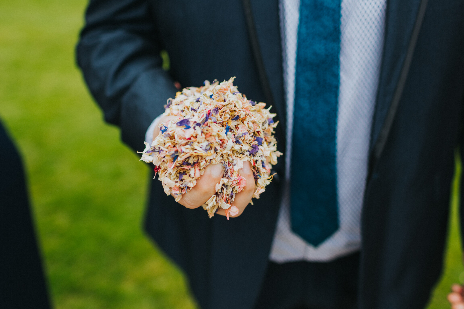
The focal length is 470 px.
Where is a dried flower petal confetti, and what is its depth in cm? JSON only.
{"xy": [214, 142], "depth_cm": 46.5}
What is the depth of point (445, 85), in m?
0.593
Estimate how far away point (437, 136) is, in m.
0.629
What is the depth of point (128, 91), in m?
0.647
